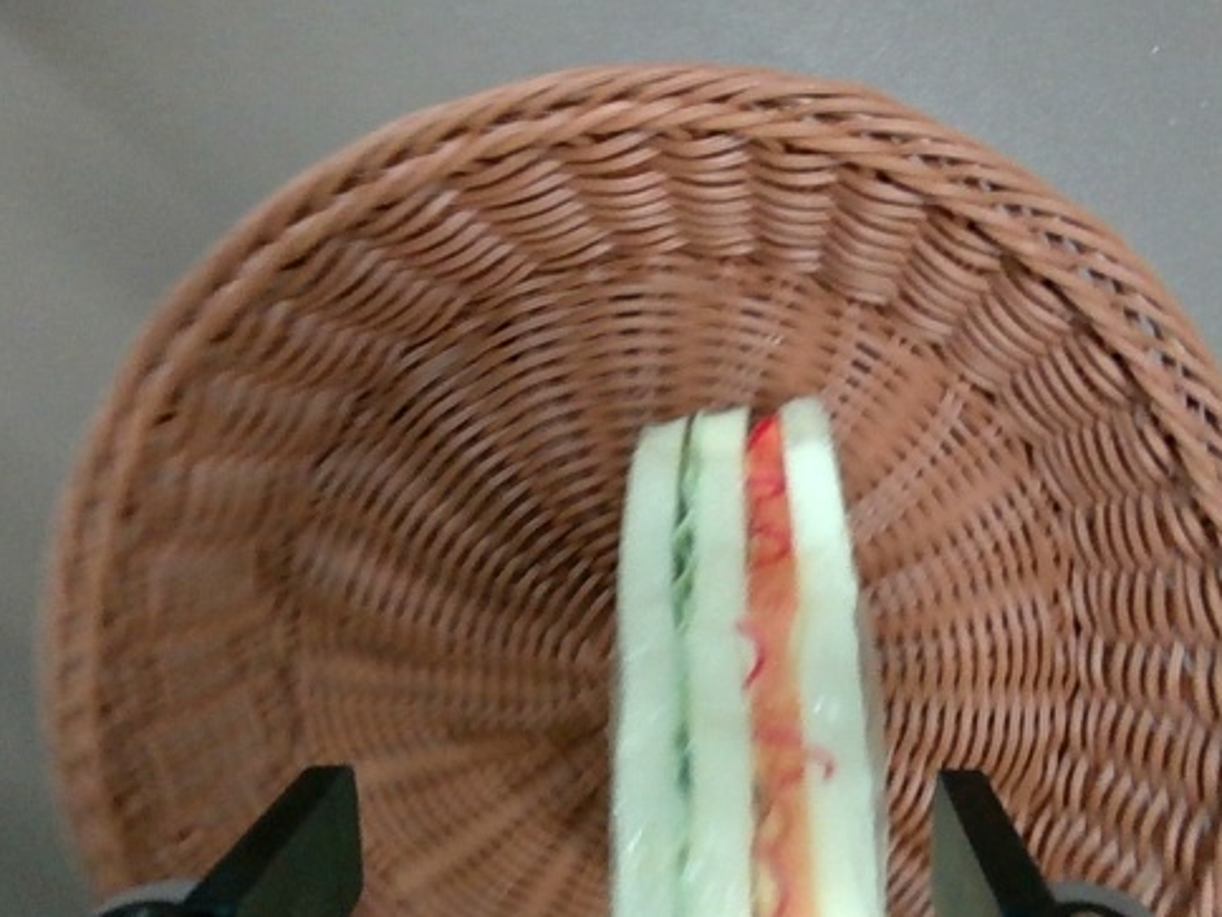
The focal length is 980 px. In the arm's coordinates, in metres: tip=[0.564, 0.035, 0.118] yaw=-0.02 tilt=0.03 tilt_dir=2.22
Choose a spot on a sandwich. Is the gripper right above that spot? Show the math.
Sandwich: at (746, 736)
Where the gripper would land: (668, 707)
Gap right in the image ~ 0.015 m
Gap up in the image ~ -0.004 m
Image right, in the arm's axes = (cos(yaw), sin(yaw)) = (cos(-0.02), sin(-0.02)) = (1.000, -0.020)
Image up, in the arm's axes = (-sin(yaw), cos(yaw)) = (0.020, 1.000)
Move = gap right * image right + gap up * image up = 0.015 * (1.000, -0.020) + (-0.004) * (0.020, 1.000) = (0.015, -0.004) m
Goal = tip + move = (0.564, 0.035) + (0.015, -0.004) = (0.579, 0.031) m
Distance to move = sqrt(0.015**2 + (-0.004)**2) = 0.016 m
Lined up (within 0.02 m)? 0.016 < 0.02, so yes
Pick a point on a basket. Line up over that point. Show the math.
Basket: at (420, 357)
Where the gripper would land: (668, 707)
Gap right in the image ~ -0.067 m
Gap up in the image ~ 0.069 m
Image right, in the arm's axes = (cos(yaw), sin(yaw)) = (cos(-0.02), sin(-0.02)) = (1.000, -0.020)
Image up, in the arm's axes = (-sin(yaw), cos(yaw)) = (0.020, 1.000)
Move = gap right * image right + gap up * image up = -0.067 * (1.000, -0.020) + 0.069 * (0.020, 1.000) = (-0.066, 0.070) m
Goal = tip + move = (0.564, 0.035) + (-0.066, 0.070) = (0.498, 0.105) m
Distance to move = sqrt((-0.066)**2 + 0.070**2) = 0.096 m
Lined up to begin with (within 0.02 m)? 0.096 >= 0.02, so no
